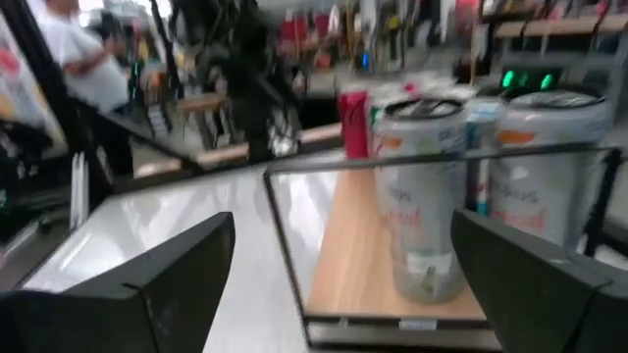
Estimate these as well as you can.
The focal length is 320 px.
Is the red can at x=354, y=93 at a distance of less than 200 millimetres from the tips of the gripper fingers?
[A] Yes
[B] No
B
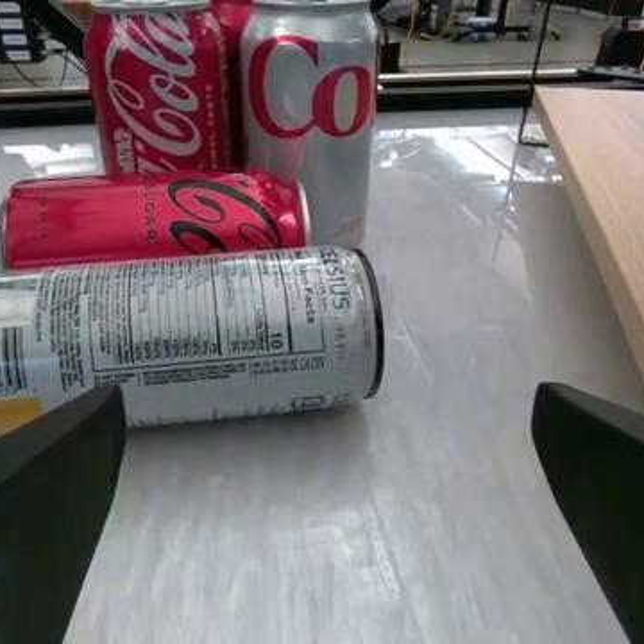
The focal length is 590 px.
Is the silver can at x=228, y=337 at a distance of less than 200 millimetres from the tips of the gripper fingers?
[A] No
[B] Yes
B
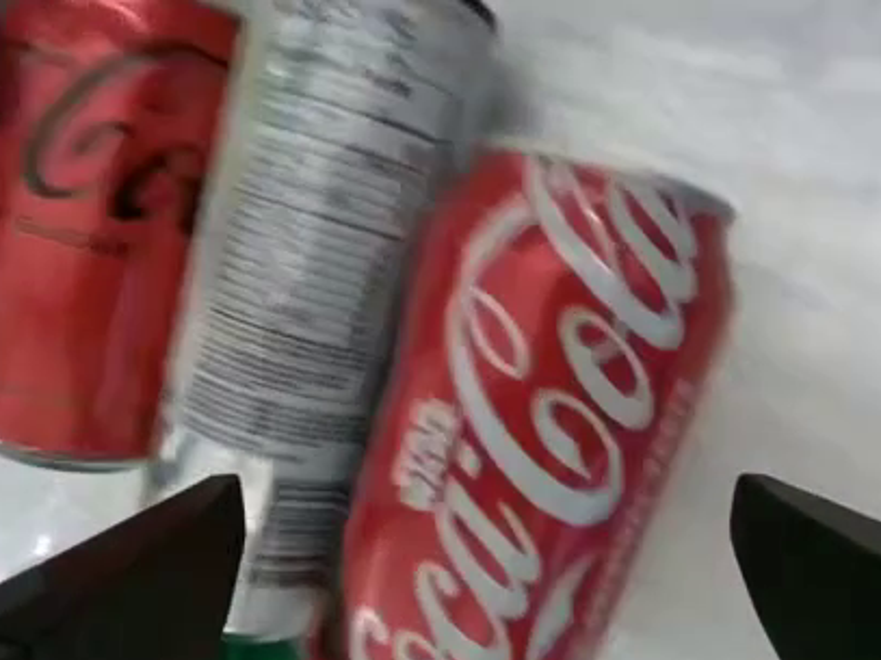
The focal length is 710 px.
Is the silver can at x=364, y=74 at a distance of less than 43 millimetres from the tips of the gripper fingers?
[A] Yes
[B] No
B
